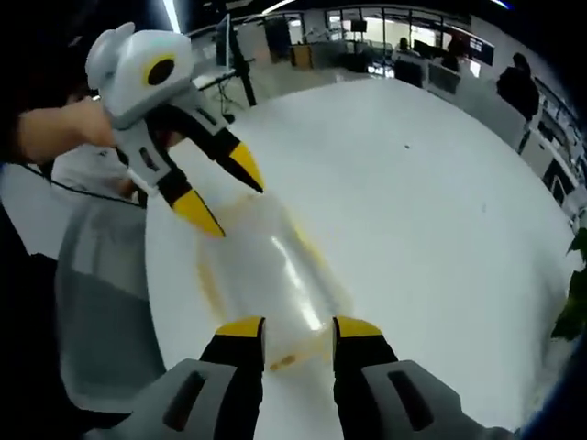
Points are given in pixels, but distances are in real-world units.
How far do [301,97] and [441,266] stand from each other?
666 millimetres

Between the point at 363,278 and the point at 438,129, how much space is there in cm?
51.6

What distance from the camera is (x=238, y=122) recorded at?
0.533 metres

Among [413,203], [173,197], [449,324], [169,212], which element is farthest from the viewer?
[169,212]

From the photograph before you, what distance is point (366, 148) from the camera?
0.370 meters

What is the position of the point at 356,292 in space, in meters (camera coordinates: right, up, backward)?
(0.073, -0.083, -0.222)

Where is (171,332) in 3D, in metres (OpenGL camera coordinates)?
(-0.187, -0.160, -0.214)

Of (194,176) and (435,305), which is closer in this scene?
(435,305)

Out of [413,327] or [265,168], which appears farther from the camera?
[265,168]

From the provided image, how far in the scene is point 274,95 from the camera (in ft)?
8.532

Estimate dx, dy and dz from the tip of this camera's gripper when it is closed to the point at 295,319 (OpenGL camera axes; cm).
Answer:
(-1.3, -5.8, -8.8)

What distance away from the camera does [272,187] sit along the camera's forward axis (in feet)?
1.113

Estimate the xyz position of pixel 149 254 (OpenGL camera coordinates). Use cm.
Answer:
(-28.8, -5.7, -29.8)

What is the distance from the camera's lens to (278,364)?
0.185 meters

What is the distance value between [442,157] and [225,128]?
17.73 inches

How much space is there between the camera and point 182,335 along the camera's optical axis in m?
0.211

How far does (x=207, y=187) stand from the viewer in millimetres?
371

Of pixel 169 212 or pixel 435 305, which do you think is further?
pixel 169 212

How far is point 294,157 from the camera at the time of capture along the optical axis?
15.00 inches

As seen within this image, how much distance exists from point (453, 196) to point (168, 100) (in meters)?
0.441

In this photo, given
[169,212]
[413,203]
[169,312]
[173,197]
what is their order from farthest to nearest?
[169,212] > [413,203] > [169,312] > [173,197]

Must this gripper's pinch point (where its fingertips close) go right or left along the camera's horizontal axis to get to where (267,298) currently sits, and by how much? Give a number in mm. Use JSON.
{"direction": "left", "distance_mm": 49}

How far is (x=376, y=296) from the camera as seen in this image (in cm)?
21.5

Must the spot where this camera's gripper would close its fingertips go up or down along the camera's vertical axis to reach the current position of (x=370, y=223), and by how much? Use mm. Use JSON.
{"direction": "up", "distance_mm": 59}

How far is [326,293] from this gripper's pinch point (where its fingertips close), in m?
0.107

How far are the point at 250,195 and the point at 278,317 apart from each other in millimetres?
211

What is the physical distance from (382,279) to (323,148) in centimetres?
28.5
